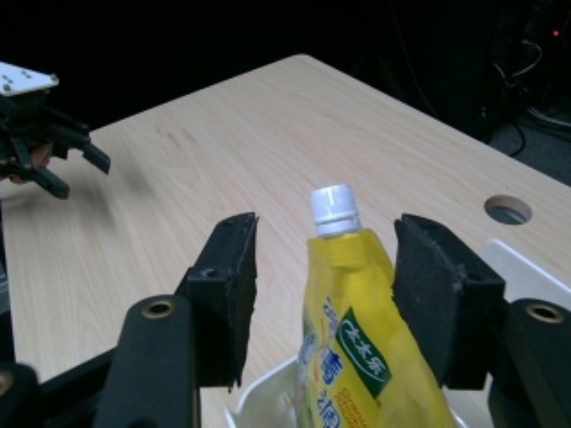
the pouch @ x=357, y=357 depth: 155 millimeters
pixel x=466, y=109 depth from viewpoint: 1450 millimeters
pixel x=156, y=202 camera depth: 515 millimeters
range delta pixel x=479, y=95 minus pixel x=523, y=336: 1345 millimeters
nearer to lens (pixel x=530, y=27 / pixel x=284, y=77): pixel x=284, y=77
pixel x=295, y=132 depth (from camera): 586 millimeters
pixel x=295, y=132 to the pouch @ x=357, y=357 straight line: 467 millimeters
